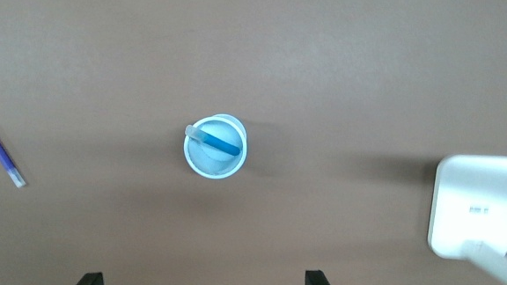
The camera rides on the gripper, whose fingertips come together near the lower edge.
sideways offset the bright blue marker @ <194, 133> vs gripper
Reply in plain English. Answer: Best guess: 3.1 cm left.
Teleop check — nudging the hand 20 cm forward, would it still be short of the bright blue marker @ <194, 133>? Answer: yes
From the camera's perspective on the wrist, up or down to point at the bright blue marker @ <194, 133>? Reply in plain English. Answer: Shift up, then it points at the bright blue marker @ <194, 133>.
